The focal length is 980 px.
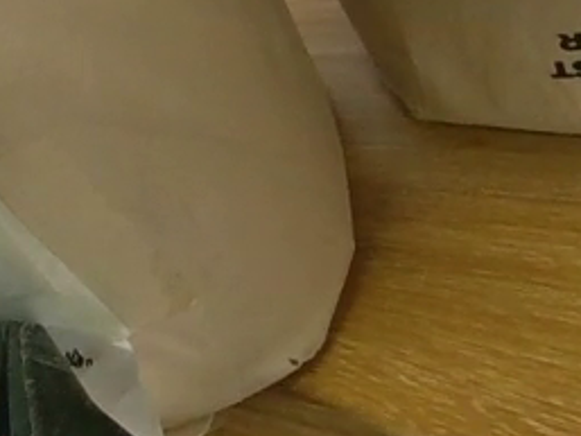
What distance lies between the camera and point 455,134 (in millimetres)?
188

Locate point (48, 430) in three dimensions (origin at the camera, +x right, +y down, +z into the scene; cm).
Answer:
(-2.4, 2.1, 9.5)

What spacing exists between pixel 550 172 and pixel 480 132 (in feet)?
0.052

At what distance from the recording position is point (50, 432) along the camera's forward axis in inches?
3.75

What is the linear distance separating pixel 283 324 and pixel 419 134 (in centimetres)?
4.9

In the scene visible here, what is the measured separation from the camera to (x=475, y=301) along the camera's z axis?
166mm

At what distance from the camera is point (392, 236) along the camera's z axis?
0.589 feet

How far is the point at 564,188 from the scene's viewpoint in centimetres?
17.3

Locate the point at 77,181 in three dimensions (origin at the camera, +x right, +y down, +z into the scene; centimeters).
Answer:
(-2.7, -0.5, 12.4)

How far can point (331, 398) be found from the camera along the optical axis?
16.5 cm

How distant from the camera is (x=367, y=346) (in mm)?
168

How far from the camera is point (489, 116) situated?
0.582ft

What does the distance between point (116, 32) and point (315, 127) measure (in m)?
0.049

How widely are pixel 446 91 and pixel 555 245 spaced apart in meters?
0.031

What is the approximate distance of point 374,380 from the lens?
16.4cm

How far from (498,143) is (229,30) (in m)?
0.063

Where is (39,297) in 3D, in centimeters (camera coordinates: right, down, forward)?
(-3.4, 1.1, 13.1)

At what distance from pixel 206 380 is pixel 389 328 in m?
0.031
